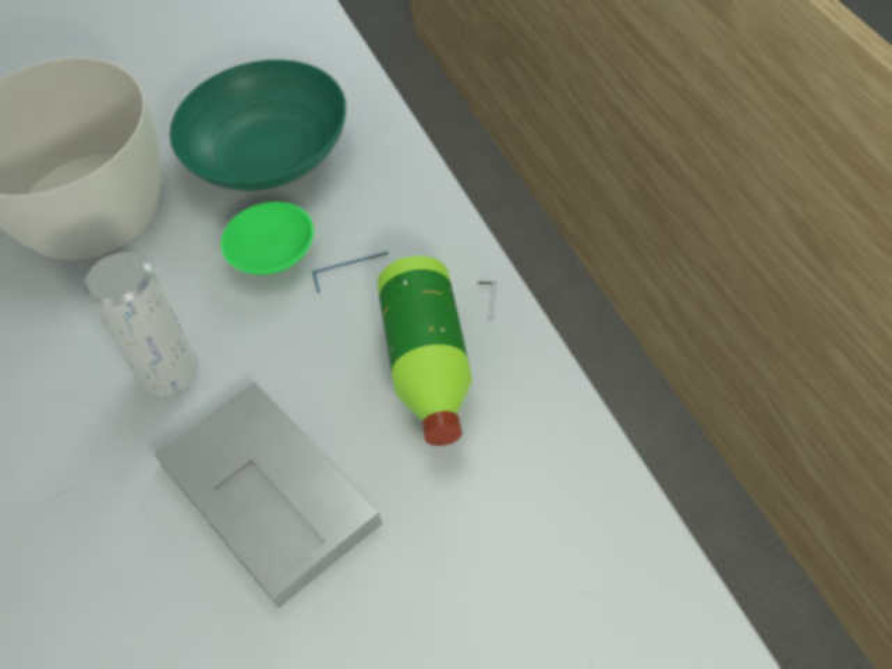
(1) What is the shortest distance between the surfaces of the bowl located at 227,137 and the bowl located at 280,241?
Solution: Approx. 1.4 cm.
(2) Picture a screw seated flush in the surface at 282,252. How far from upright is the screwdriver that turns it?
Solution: Approx. 0°.
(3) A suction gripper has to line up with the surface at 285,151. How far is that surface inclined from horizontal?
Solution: Approx. 0°.
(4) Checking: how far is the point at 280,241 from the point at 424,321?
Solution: Approx. 21.4 cm.
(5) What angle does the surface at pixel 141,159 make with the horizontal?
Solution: Approx. 86°.
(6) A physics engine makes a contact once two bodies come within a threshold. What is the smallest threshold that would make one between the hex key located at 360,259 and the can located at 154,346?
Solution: Approx. 12.0 cm.
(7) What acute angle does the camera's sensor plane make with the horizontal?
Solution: Approx. 37°.
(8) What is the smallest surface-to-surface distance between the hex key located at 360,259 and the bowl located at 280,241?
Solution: Approx. 1.5 cm.
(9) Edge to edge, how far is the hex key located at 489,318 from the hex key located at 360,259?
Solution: Approx. 9.0 cm.
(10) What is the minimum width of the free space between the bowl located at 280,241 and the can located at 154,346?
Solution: Approx. 8.3 cm.
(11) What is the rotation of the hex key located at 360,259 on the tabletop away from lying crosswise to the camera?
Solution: Approx. 15°.
